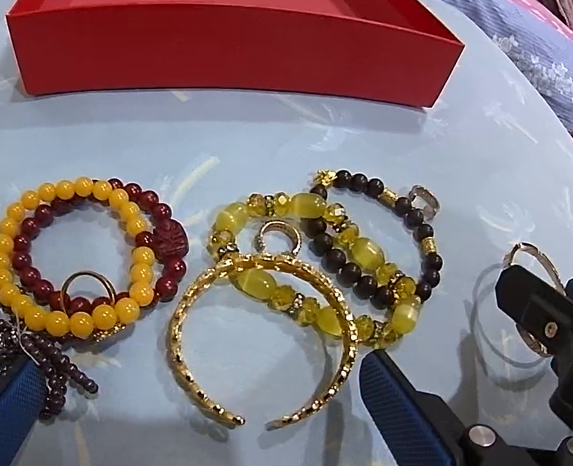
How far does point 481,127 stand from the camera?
0.247 meters

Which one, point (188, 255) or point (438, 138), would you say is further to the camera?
point (438, 138)

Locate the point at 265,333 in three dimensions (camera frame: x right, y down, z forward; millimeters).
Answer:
(-6, 34, 131)

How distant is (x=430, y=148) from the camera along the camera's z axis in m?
0.213

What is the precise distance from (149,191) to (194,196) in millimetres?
19

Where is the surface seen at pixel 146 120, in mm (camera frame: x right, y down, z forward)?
(-64, -53, 171)

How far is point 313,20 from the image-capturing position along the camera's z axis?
0.170 m

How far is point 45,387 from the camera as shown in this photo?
9.5 cm

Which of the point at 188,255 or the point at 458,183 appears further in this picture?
the point at 458,183

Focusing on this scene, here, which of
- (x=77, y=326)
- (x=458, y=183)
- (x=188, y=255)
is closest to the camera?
(x=77, y=326)

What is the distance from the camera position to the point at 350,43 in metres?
0.185

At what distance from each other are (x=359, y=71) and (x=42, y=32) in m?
0.163

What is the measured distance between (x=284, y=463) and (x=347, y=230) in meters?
0.089

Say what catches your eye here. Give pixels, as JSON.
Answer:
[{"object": "thin gold bangle", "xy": [533, 252]}]

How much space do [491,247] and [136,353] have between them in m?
0.172

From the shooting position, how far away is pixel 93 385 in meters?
0.103

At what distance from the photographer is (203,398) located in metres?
0.109

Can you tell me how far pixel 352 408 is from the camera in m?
0.124
